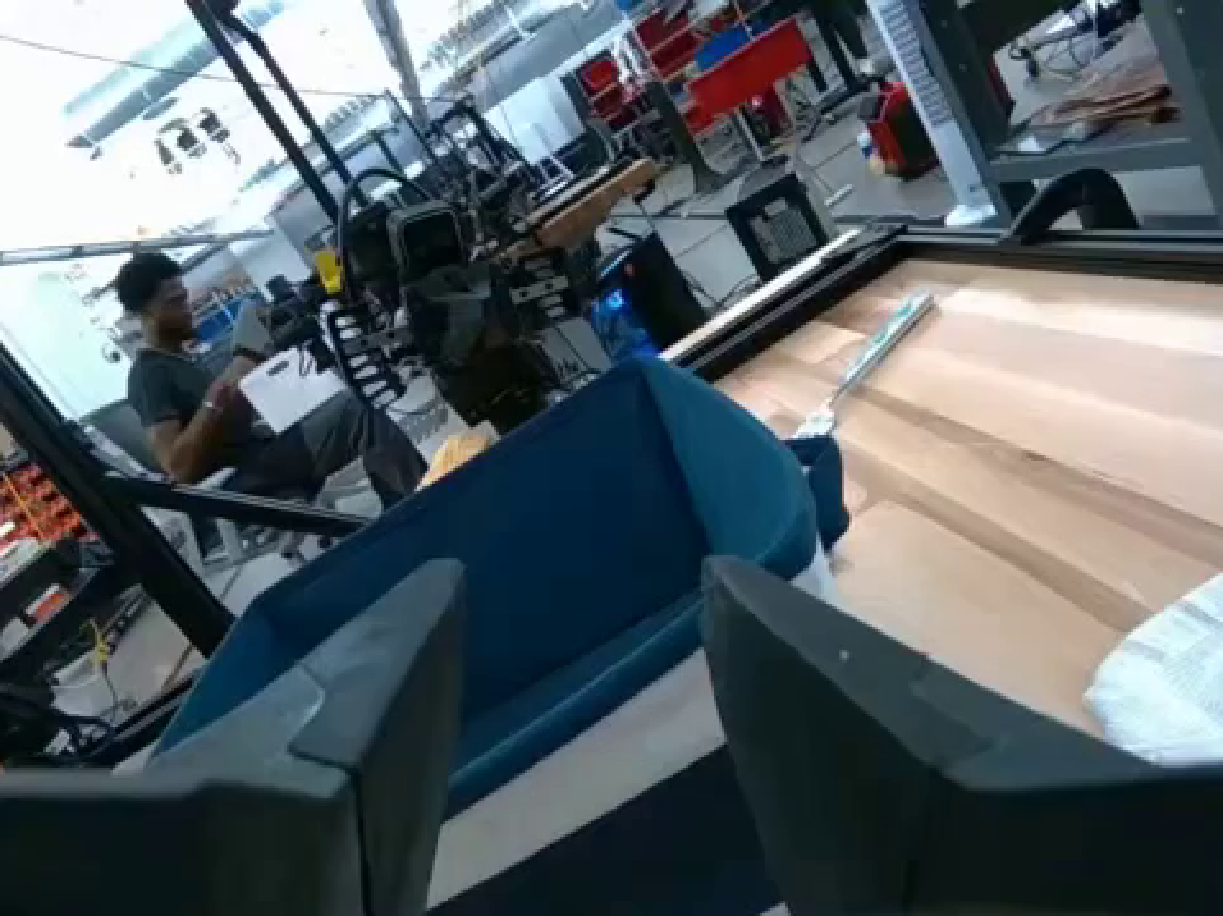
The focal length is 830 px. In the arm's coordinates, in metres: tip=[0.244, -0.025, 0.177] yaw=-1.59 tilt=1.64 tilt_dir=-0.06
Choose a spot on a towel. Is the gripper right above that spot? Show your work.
Towel: at (1211, 679)
Where the gripper would land: below the picture
Offset right in the picture ≈ 0.131 m
Offset up in the picture ≈ 0.125 m
Picture right, in the arm's axes = (cos(yaw), sin(yaw)) = (cos(-1.59), sin(-1.59)) = (-0.019, -1.000)
Picture up, in the arm's axes = (-sin(yaw), cos(yaw)) = (1.000, -0.019)
Move = offset right * picture right + offset up * picture up = 0.131 * (-0.019, -1.000) + 0.125 * (1.000, -0.019) = (0.123, -0.133) m
Goal = tip + move = (0.244, -0.025) + (0.123, -0.133) = (0.367, -0.158) m
Distance to move = sqrt(0.123^2 + (-0.133)^2) = 0.181 m
Lined up (within 0.02 m)? 0.181 >= 0.02, so no
